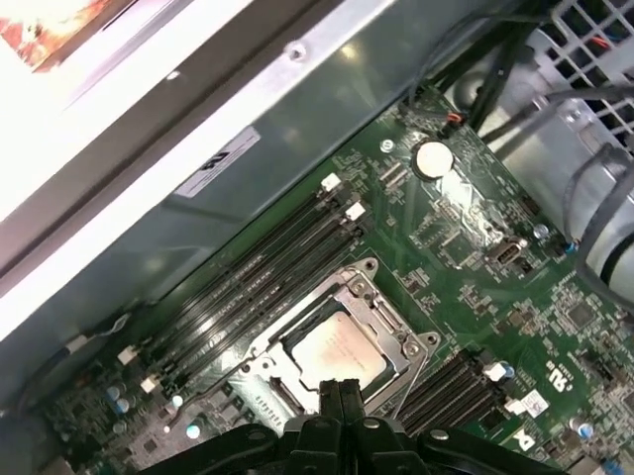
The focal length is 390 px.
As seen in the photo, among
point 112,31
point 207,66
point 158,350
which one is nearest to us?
point 207,66

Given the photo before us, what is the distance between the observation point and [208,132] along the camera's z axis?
0.079m

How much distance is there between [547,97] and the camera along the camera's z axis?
0.234 metres

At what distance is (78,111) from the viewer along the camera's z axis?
25.5 centimetres

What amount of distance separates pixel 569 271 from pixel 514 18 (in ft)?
0.473

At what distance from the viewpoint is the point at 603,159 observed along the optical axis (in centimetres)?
23.1

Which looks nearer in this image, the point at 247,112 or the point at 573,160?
the point at 247,112

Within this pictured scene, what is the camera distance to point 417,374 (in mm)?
224

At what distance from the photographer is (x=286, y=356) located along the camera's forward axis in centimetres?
22.2

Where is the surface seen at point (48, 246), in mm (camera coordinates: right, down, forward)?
(-55, 1, 80)

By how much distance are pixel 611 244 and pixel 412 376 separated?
14.2 centimetres

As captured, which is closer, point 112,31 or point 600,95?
point 600,95

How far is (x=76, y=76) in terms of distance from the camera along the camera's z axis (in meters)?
0.255

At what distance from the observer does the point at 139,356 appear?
0.219 m

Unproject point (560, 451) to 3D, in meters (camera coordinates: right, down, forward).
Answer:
(0.141, 0.121, 0.223)

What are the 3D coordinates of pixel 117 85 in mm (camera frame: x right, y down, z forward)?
(-129, -102, 254)

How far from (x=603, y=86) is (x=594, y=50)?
2.1 centimetres

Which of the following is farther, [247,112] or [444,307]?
[444,307]

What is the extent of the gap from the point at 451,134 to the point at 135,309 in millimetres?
203

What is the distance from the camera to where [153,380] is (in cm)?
21.4

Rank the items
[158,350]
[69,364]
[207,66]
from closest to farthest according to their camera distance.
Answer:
[207,66] → [69,364] → [158,350]

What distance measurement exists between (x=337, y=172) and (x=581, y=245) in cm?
13.2

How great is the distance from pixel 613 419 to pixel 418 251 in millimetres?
147
